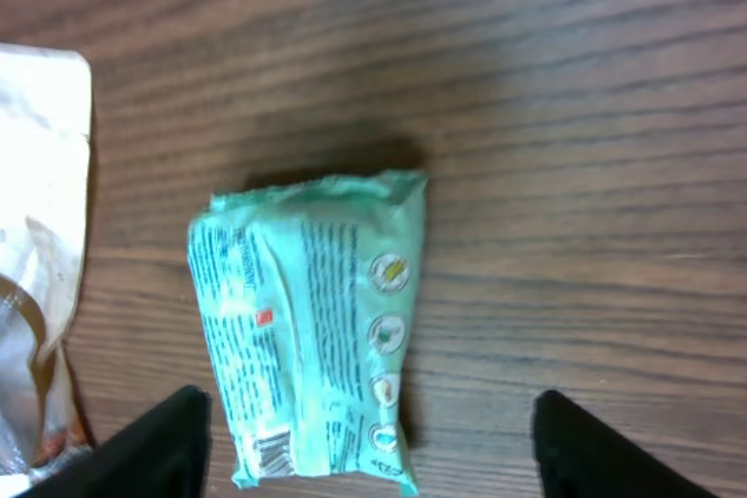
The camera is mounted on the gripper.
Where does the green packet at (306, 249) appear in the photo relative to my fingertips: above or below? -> above
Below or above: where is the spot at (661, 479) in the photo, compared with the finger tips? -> below
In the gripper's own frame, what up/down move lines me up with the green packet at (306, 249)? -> 2.6 cm up
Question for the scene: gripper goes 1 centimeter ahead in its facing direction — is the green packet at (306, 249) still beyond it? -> yes
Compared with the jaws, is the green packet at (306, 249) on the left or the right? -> left
